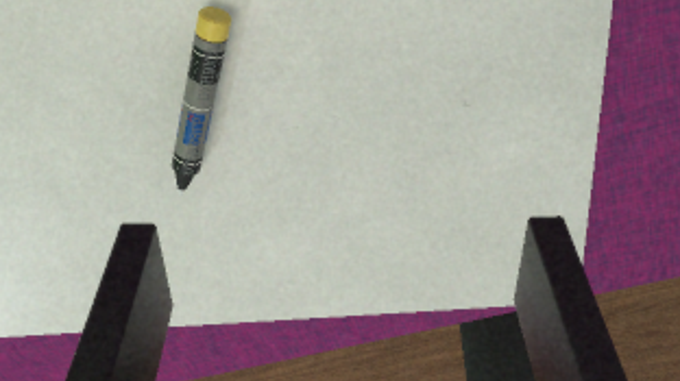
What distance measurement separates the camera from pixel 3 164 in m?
0.399

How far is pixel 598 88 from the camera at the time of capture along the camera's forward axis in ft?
1.185

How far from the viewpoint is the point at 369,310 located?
18.07 inches

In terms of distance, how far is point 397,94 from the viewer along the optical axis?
367mm

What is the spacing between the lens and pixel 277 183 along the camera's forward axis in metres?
0.402

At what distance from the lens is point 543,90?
0.363m
